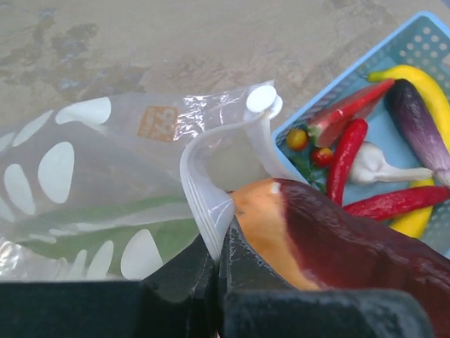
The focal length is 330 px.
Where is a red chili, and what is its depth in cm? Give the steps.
Location: (382, 206)
Opposite edges: (394, 191), (401, 213)
Span in the image = sqrt((401 - 394)^2 + (213 - 191)^2) = 23 px
Physical span: about 2.6 cm
Depth = focal length * physical span / span in the image = 330 * 2.6 / 23 = 37.3 cm
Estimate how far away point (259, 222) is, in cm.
16.9
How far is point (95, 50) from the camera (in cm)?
41.0
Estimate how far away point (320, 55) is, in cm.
46.9
